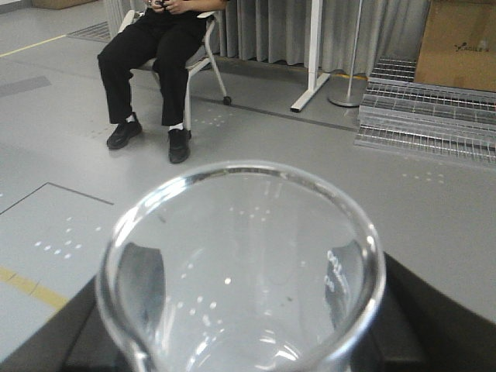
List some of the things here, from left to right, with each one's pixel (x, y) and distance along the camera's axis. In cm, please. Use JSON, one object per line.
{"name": "gray curtain", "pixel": [270, 31], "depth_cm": 303.6}
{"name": "white metal stand", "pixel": [315, 81], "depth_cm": 265.1}
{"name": "metal pole stand", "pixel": [348, 91], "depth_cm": 260.8}
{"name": "metal step platform", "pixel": [397, 113], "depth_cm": 213.3}
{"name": "cardboard box", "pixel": [458, 49], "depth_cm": 207.3}

